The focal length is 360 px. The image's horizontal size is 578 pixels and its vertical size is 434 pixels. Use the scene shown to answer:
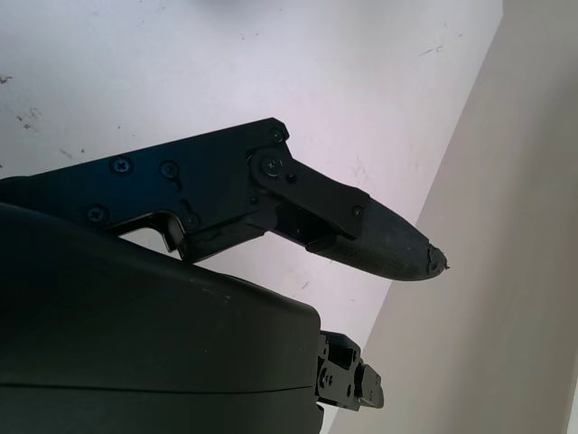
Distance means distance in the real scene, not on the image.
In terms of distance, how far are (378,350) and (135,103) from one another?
460mm

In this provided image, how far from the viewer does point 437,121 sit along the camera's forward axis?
0.54 metres

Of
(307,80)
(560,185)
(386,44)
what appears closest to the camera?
(307,80)

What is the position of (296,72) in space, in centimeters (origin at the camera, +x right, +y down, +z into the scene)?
(0.0, -12.4, 30.2)

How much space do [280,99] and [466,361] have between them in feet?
1.38

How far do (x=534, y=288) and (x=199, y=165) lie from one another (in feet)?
1.75

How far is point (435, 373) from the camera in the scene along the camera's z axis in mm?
485

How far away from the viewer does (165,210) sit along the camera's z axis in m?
0.07

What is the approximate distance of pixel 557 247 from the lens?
1.576 feet

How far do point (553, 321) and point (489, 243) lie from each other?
124mm

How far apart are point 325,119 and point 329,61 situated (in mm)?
53

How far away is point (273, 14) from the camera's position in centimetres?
27.2

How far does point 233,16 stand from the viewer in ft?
0.81

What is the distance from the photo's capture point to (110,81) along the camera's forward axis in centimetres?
19.5

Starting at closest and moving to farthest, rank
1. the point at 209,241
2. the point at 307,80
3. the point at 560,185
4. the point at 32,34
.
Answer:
1. the point at 209,241
2. the point at 32,34
3. the point at 307,80
4. the point at 560,185

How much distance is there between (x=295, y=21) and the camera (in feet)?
0.96

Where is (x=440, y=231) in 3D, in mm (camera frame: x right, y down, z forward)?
(221, 21, 545)

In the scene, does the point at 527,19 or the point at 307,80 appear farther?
the point at 527,19

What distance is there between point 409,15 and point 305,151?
9.45 inches

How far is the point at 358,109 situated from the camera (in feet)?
1.24

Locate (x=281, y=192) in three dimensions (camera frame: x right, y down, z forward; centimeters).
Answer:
(-0.4, -0.6, 8.3)

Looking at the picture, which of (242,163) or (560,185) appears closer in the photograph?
(242,163)

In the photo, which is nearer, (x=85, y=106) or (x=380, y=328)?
(x=85, y=106)
